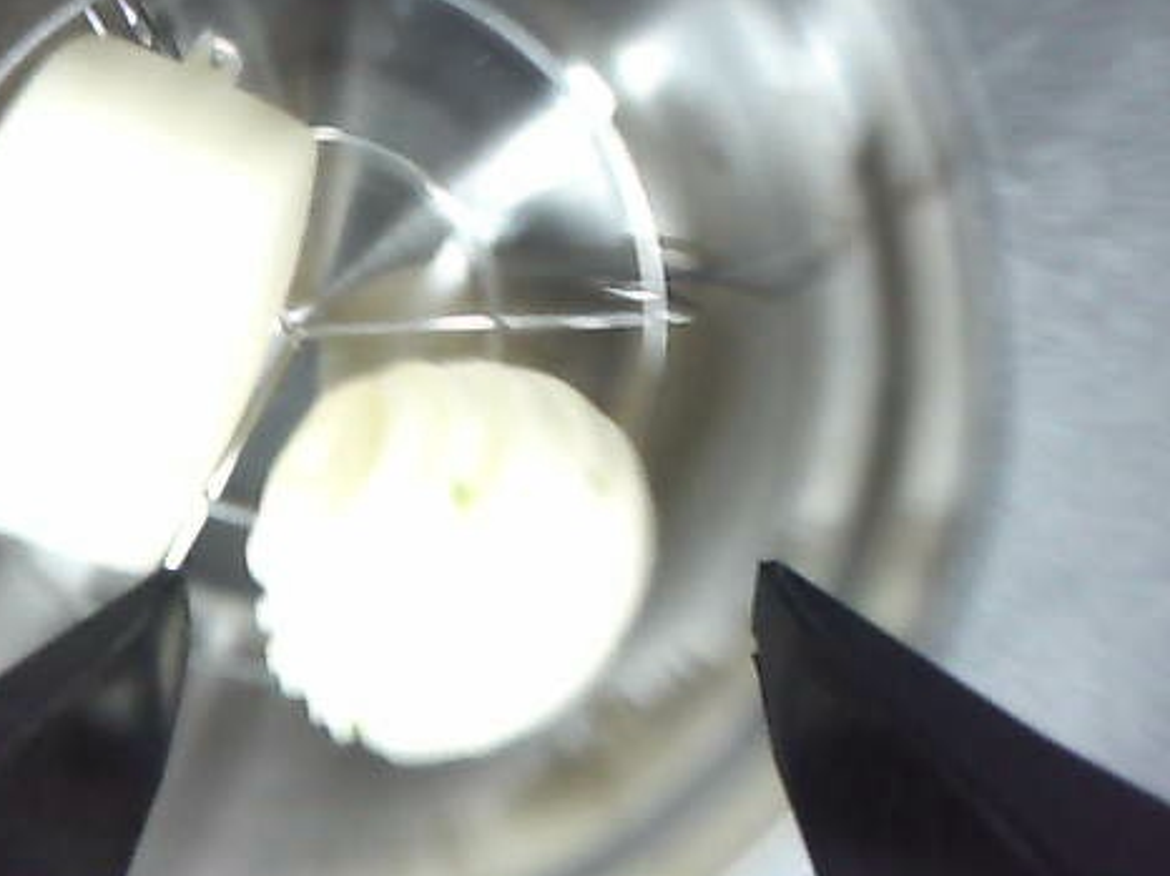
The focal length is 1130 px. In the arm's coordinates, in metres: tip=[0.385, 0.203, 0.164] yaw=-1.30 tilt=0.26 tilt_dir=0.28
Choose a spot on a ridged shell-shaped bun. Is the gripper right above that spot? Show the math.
Ridged shell-shaped bun: at (455, 558)
Going straight down, the gripper lands at: (476, 565)
Gap right in the picture: about -0.002 m
Gap up in the picture: about 0.001 m
Picture right, in the arm's axes = (cos(yaw), sin(yaw)) = (cos(-1.30), sin(-1.30)) = (0.267, -0.964)
Picture up, in the arm's axes = (-sin(yaw), cos(yaw)) = (0.964, 0.267)
Move = gap right * picture right + gap up * picture up = -0.002 * (0.267, -0.964) + 0.001 * (0.964, 0.267) = (0.000, 0.002) m
Goal = tip + move = (0.385, 0.203) + (0.000, 0.002) = (0.385, 0.205) m
Distance to move = sqrt(0.000^2 + 0.002^2) = 0.002 m
Lined up (within 0.02 m)? 0.002 < 0.02, so yes
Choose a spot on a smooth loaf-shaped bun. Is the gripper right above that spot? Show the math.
Smooth loaf-shaped bun: at (99, 337)
Going straight down, the gripper lands at: (476, 565)
Gap right in the picture: about -0.044 m
Gap up in the picture: about 0.028 m
Picture right, in the arm's axes = (cos(yaw), sin(yaw)) = (cos(-1.30), sin(-1.30)) = (0.267, -0.964)
Picture up, in the arm's axes = (-sin(yaw), cos(yaw)) = (0.964, 0.267)
Move = gap right * picture right + gap up * picture up = -0.044 * (0.267, -0.964) + 0.028 * (0.964, 0.267) = (0.015, 0.050) m
Goal = tip + move = (0.385, 0.203) + (0.015, 0.050) = (0.400, 0.253) m
Distance to move = sqrt(0.015^2 + 0.050^2) = 0.052 m
Lined up (within 0.02 m)? 0.052 >= 0.02, so no
